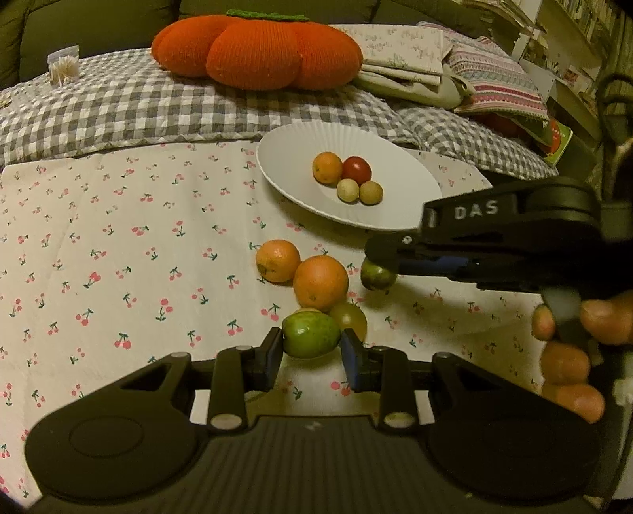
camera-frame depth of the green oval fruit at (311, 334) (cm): 14.9
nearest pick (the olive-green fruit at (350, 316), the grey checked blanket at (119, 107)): olive-green fruit
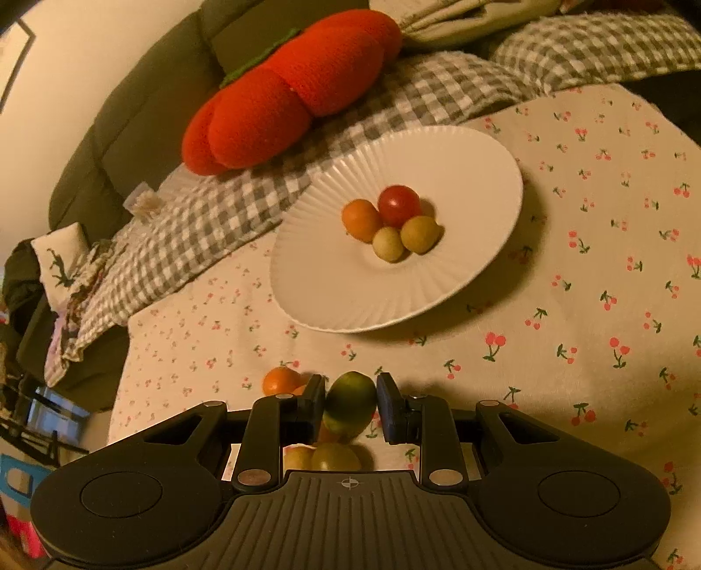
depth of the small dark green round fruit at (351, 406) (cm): 12.4
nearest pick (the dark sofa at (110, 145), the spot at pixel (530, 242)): spot at pixel (530, 242)
